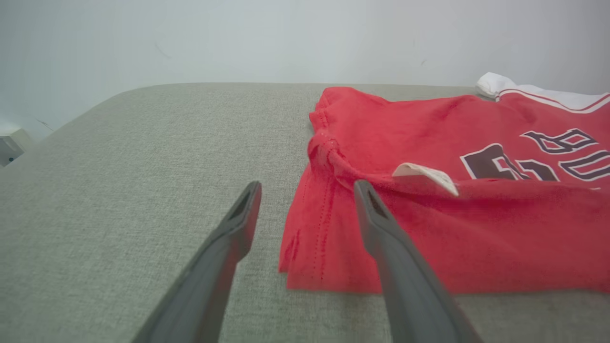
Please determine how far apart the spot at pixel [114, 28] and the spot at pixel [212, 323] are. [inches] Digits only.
27.9
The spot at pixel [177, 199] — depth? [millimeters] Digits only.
177
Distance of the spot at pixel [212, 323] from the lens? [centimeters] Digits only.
6.2
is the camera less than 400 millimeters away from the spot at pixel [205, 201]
Yes.
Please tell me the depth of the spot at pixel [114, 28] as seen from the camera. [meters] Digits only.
0.498
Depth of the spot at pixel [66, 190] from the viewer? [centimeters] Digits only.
19.2
